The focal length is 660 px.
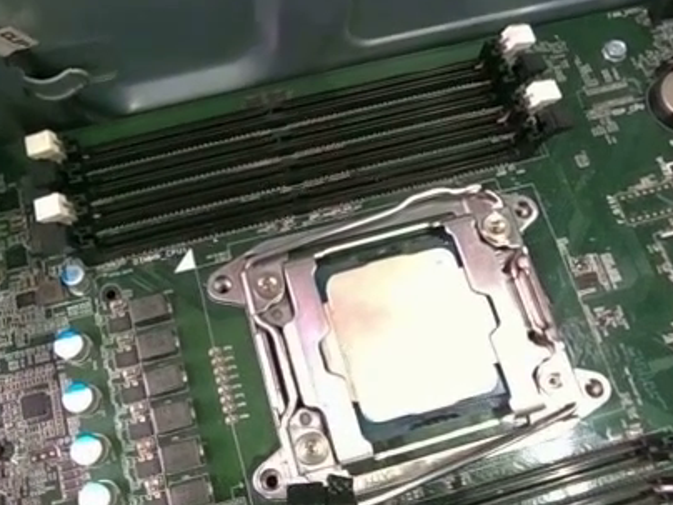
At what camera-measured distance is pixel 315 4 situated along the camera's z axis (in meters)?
0.19

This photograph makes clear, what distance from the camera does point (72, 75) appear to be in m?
0.18

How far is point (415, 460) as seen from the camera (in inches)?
7.05

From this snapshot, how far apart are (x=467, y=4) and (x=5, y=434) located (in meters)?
0.19

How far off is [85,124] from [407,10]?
10.7cm

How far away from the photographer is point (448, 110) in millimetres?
212

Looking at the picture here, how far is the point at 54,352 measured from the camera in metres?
0.18

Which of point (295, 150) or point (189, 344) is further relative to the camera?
point (295, 150)

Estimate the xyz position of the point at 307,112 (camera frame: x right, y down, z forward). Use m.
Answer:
(-0.009, -0.044, 0.208)

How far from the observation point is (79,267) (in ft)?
0.59

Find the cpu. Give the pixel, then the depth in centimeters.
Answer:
(410,332), 18.5 centimeters

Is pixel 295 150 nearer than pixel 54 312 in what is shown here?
No

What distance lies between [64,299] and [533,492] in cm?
14.0

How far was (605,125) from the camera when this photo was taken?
0.22m

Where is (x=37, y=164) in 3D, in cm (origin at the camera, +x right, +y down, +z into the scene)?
(-8.5, -2.5, 18.2)

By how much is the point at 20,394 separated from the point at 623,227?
7.27 inches

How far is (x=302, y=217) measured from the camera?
0.20 m

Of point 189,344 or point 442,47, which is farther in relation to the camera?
point 442,47
